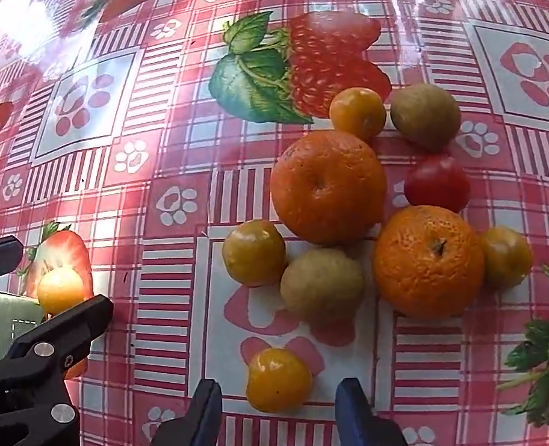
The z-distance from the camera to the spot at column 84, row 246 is 6.4 in.
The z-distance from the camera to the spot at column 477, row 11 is 6.5 in.
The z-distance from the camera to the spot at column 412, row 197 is 4.9 in.
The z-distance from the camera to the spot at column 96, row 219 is 6.5 in.
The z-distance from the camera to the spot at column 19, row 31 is 10.8 in.
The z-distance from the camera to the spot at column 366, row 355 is 4.8 in.
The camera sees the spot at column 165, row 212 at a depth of 6.2 in.
